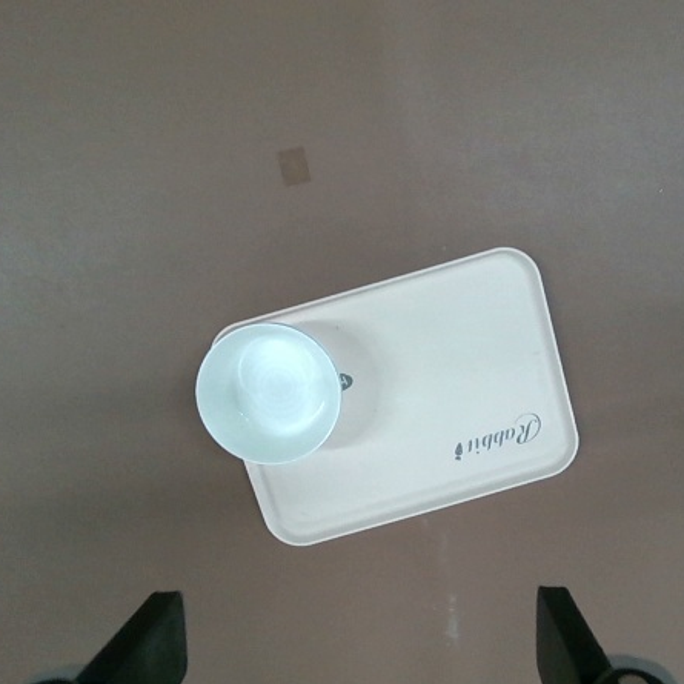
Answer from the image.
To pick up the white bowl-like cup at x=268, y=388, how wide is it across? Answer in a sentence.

The white bowl-like cup at x=268, y=388 is roughly 11.9 cm across.

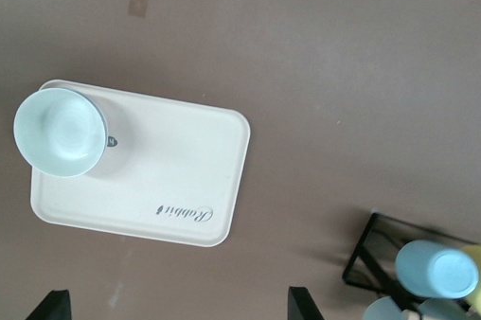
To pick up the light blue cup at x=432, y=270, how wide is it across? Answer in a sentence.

The light blue cup at x=432, y=270 is roughly 6.5 cm across.

